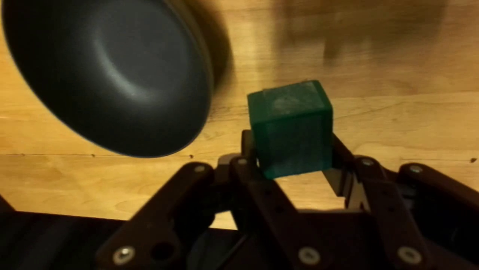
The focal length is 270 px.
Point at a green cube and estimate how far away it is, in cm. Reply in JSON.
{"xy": [293, 131], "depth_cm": 13.4}
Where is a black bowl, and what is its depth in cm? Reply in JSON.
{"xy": [127, 89], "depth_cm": 28.7}
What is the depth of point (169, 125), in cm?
27.2
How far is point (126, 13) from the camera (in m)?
0.247
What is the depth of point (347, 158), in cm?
13.4
